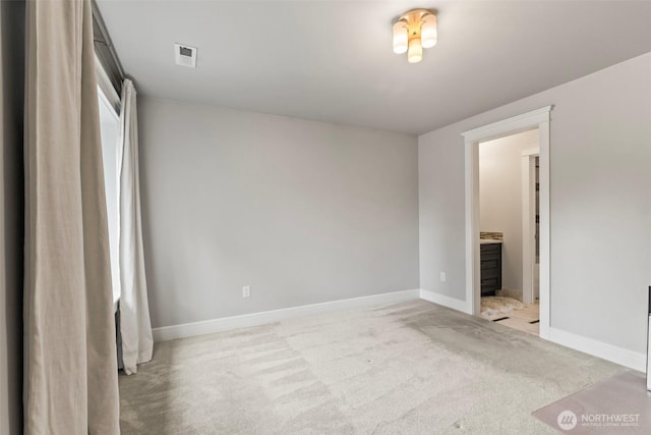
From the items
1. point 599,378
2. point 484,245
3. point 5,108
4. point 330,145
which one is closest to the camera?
point 5,108

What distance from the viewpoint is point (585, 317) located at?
8.90ft

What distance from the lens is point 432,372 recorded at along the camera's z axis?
238cm

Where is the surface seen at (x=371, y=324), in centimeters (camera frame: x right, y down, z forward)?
(49, 114, 341)

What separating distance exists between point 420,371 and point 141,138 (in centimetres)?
314

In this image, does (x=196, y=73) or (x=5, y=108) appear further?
(x=196, y=73)

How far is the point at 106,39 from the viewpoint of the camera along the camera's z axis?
2.04 metres

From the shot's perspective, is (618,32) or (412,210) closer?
(618,32)

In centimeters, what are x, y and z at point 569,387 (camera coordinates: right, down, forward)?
(163, 114, 215)

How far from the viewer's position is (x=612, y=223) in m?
2.54

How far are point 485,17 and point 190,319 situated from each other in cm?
339

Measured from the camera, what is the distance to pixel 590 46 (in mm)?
2199

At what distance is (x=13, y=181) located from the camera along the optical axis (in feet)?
2.34

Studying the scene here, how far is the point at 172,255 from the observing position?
311 cm

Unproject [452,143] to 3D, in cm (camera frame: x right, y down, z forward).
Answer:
(157, -92, 398)

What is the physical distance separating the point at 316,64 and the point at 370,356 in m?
2.35

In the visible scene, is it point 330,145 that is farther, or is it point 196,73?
point 330,145

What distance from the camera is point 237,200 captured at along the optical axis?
3.37 m

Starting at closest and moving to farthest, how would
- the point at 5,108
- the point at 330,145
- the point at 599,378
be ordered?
the point at 5,108 < the point at 599,378 < the point at 330,145

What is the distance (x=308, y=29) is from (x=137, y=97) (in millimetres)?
1917

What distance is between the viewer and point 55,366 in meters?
0.69

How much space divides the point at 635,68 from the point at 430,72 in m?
1.48

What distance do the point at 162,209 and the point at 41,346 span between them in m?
2.63
